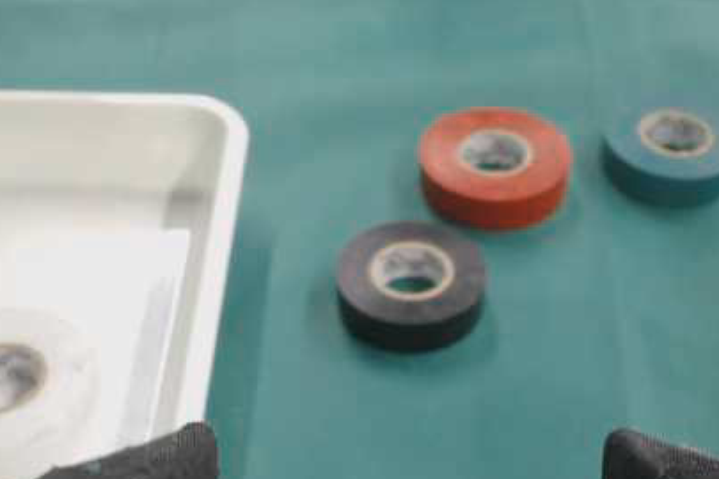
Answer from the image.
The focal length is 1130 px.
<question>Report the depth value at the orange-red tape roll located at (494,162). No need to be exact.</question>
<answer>56 centimetres</answer>
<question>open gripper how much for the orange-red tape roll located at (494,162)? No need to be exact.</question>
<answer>7 centimetres</answer>
